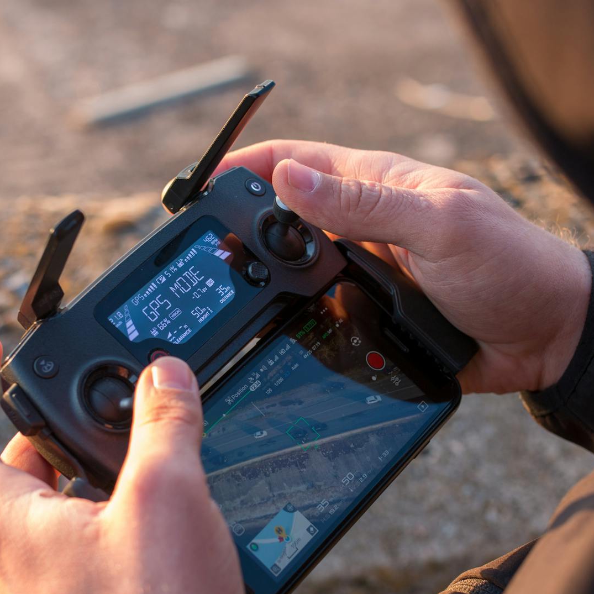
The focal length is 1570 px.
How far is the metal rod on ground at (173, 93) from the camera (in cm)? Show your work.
Edge pixels: (73, 118), (251, 66)
True size ≈ 21.4 cm
Size in the image = √((251 − 73)² + (118 − 66)²) = 185 px
Distance = focal length × true size ÷ size in the image = 1570 × 21.4 ÷ 185 = 181.6 cm
